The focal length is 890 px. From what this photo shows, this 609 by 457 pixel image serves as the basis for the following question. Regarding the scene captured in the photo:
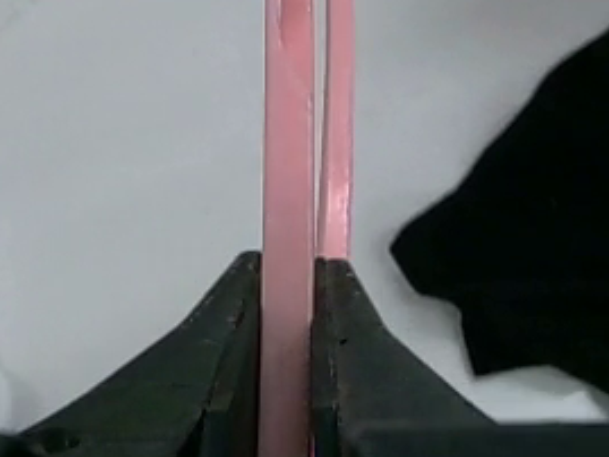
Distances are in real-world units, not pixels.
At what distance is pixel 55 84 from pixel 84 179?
8.9 cm

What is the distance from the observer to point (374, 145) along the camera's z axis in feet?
1.784

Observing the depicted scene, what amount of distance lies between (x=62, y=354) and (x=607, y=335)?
1.000 ft

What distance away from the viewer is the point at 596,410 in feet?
1.458

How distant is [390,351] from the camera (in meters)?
0.101

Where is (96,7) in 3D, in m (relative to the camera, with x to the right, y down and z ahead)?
(-0.154, -0.164, 0.651)

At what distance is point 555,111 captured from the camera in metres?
0.514

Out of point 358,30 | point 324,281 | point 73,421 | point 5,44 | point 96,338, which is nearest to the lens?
point 73,421

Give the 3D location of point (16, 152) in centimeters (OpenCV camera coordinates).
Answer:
(-19.5, -5.2, 60.4)

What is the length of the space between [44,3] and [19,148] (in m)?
0.131

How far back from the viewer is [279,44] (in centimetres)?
12.9

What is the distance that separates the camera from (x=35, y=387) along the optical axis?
20.40 inches

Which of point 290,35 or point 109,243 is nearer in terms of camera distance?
point 290,35

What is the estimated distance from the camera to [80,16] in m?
0.651

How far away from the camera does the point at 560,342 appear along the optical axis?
17.06 inches

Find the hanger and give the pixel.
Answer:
(290, 5)

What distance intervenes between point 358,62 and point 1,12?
0.290 m

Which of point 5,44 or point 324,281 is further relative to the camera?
point 5,44
